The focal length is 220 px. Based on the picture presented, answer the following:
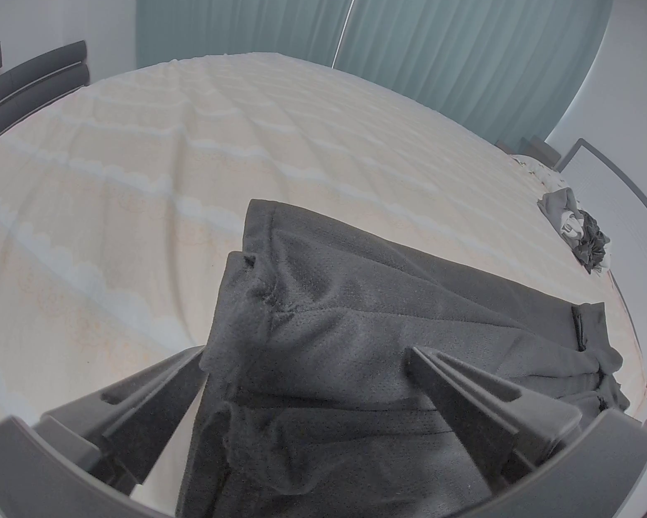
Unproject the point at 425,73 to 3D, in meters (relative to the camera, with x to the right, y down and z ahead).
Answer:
(0.675, -1.164, 1.017)

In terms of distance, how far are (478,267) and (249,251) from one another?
0.197 m

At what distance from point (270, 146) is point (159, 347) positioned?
0.185 m

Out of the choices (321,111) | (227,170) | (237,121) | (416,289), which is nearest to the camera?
(416,289)

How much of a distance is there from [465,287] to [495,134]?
184.4cm

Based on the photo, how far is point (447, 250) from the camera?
177 mm

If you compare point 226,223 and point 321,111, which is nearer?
point 226,223

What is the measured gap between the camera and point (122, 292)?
0.255 ft

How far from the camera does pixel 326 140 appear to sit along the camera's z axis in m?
0.230

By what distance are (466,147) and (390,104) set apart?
0.856ft

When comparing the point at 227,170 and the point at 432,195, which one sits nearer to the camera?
the point at 227,170

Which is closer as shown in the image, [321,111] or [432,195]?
[432,195]

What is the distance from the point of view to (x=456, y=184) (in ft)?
0.940

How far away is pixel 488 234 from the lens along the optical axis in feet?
0.740

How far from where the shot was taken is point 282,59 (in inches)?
27.12

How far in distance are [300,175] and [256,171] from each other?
0.037 meters

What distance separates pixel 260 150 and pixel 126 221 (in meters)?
0.123

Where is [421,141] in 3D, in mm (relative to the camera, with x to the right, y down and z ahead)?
(193, -225, 366)

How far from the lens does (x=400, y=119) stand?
1.425 ft

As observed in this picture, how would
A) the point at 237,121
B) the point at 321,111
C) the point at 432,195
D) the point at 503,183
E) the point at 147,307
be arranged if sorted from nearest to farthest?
1. the point at 147,307
2. the point at 237,121
3. the point at 432,195
4. the point at 321,111
5. the point at 503,183

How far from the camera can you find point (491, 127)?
117.6 centimetres

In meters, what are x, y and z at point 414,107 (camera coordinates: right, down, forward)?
(0.365, -0.585, 0.696)

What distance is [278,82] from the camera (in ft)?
1.188
